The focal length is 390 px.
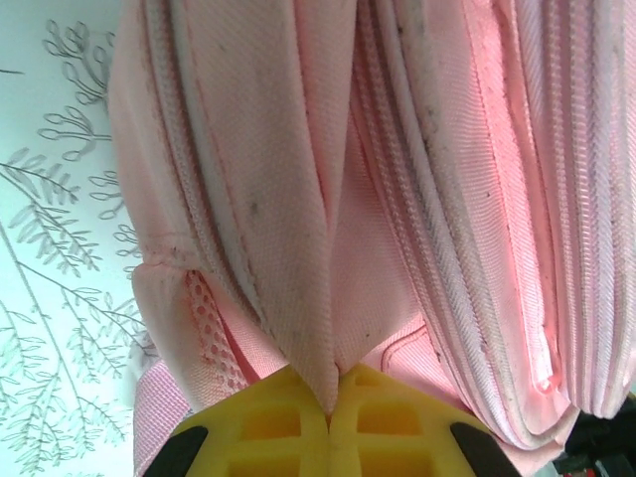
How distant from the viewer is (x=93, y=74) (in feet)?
0.432

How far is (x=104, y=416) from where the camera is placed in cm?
16.8

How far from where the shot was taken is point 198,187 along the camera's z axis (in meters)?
0.070

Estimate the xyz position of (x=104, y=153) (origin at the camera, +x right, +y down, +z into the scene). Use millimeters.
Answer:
(-79, -31, 140)

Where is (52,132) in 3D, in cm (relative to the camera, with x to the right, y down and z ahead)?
(-9.1, -3.6, 13.0)

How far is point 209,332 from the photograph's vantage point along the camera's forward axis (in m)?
0.085

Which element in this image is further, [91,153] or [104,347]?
[104,347]

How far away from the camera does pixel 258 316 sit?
2.86 inches

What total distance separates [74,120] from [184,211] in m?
0.091

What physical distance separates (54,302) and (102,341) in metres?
0.025

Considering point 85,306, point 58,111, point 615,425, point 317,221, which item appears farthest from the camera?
point 615,425

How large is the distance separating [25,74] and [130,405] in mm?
138

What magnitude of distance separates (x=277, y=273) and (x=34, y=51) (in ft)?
0.392

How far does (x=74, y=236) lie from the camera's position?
0.142 m

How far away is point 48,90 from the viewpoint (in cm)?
12.6

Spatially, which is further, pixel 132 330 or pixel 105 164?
pixel 132 330

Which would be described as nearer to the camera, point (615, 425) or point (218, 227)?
point (218, 227)

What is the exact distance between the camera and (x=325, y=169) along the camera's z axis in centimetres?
6.4

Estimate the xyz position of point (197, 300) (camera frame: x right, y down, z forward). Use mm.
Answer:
(-27, 13, 83)

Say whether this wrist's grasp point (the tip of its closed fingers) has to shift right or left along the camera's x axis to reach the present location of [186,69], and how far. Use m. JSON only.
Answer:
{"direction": "left", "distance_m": 0.024}

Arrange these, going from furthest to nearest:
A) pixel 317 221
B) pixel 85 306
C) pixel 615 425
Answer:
pixel 615 425 > pixel 85 306 > pixel 317 221

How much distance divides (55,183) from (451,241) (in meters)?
0.133

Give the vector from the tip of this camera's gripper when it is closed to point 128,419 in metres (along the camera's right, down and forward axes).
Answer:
(-0.090, 0.048, 0.081)

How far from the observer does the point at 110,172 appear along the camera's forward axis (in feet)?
0.469

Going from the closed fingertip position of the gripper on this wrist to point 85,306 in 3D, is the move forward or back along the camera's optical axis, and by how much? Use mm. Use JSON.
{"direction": "forward", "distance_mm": 57}

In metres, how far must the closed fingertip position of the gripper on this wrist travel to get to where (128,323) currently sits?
0.108
